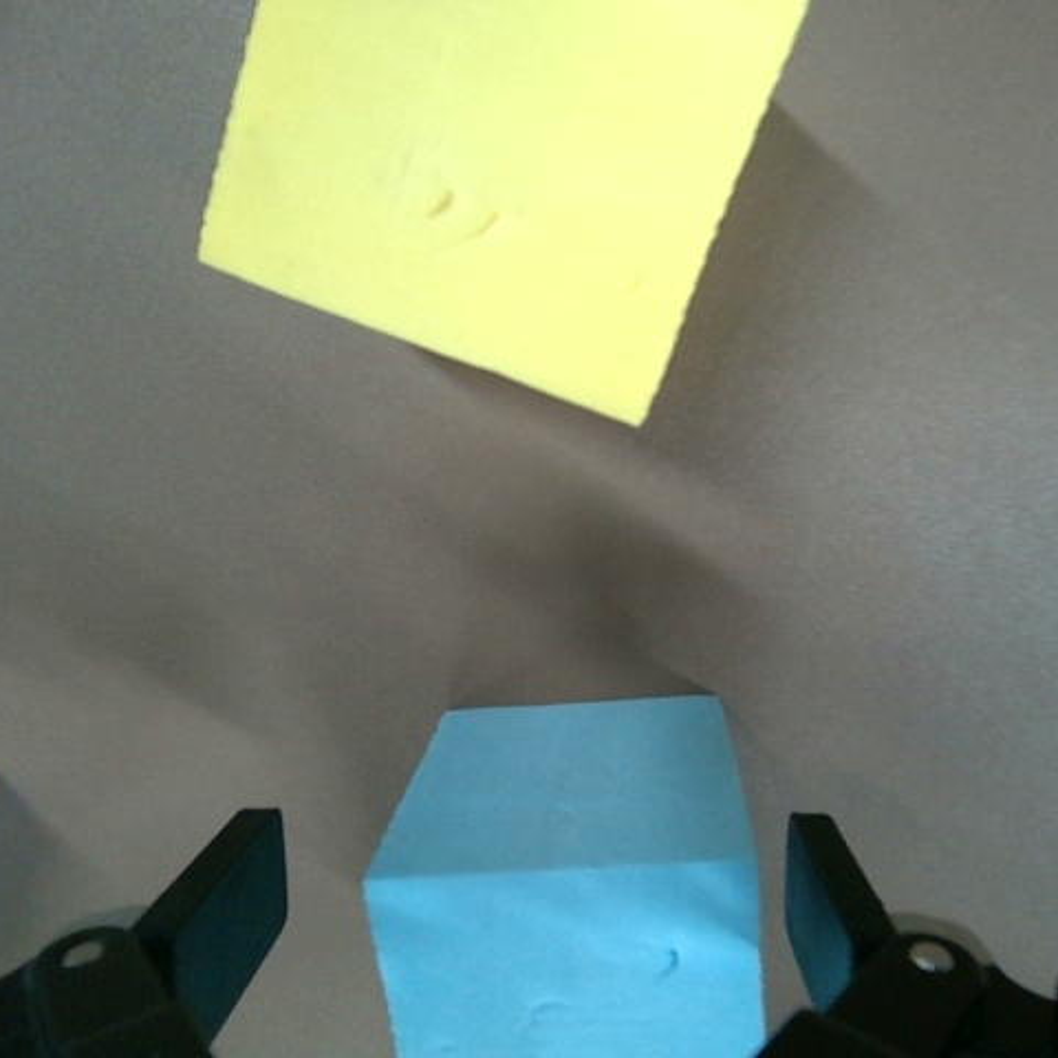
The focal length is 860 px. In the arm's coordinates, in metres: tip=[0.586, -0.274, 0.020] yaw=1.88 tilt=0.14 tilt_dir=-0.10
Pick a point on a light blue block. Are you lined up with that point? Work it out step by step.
Light blue block: at (565, 871)
Going straight down, the gripper lands at: (535, 861)
Gap right in the image ≈ 0.009 m
Gap up in the image ≈ 0.019 m
Image right, in the arm's axes = (cos(yaw), sin(yaw)) = (cos(1.88), sin(1.88)) = (-0.304, 0.953)
Image up, in the arm's axes = (-sin(yaw), cos(yaw)) = (-0.953, -0.304)
Move = gap right × image right + gap up × image up = 0.009 × (-0.304, 0.953) + 0.019 × (-0.953, -0.304) = (-0.021, 0.003) m
Target = tip + move = (0.586, -0.274) + (-0.021, 0.003) = (0.565, -0.271) m
Length of the move = √((-0.021)² + 0.003²) = 0.021 m
Lined up (within 0.02 m)? 0.021 ≥ 0.02, so no
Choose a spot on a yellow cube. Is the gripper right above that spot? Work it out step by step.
Yellow cube: at (490, 181)
Going straight down, the gripper lands at: (535, 861)
Gap right in the image ≈ 0.004 m
Gap up in the image ≈ 0.116 m
Image right, in the arm's axes = (cos(yaw), sin(yaw)) = (cos(1.88), sin(1.88)) = (-0.304, 0.953)
Image up, in the arm's axes = (-sin(yaw), cos(yaw)) = (-0.953, -0.304)
Move = gap right × image right + gap up × image up = 0.004 × (-0.304, 0.953) + 0.116 × (-0.953, -0.304) = (-0.112, -0.031) m
Target = tip + move = (0.586, -0.274) + (-0.112, -0.031) = (0.474, -0.305) m
Length of the move = √((-0.112)² + (-0.031)²) = 0.116 m
Lined up (within 0.02 m)? 0.116 ≥ 0.02, so no
